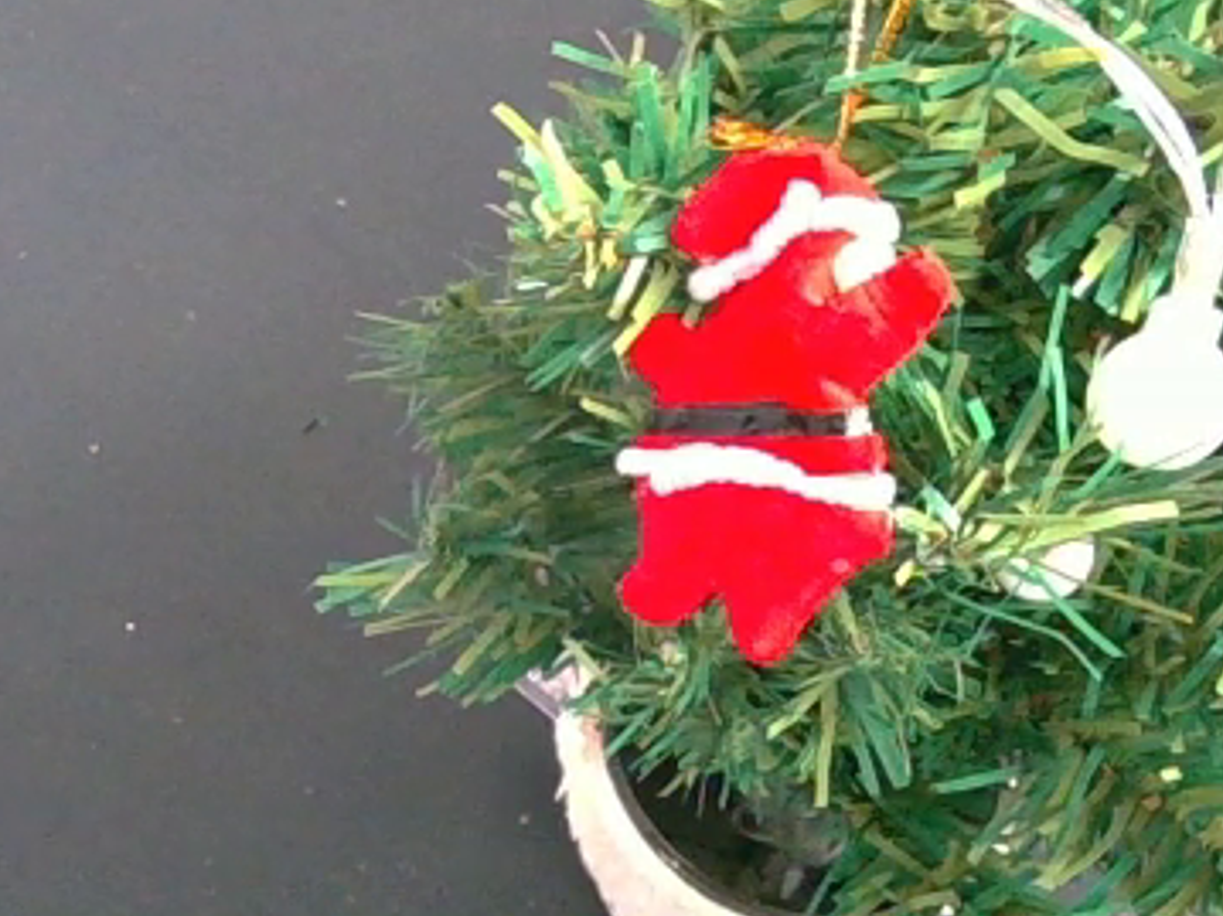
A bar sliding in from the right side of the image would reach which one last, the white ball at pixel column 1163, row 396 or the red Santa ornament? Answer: the red Santa ornament
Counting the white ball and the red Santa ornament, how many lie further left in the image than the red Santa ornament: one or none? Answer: none
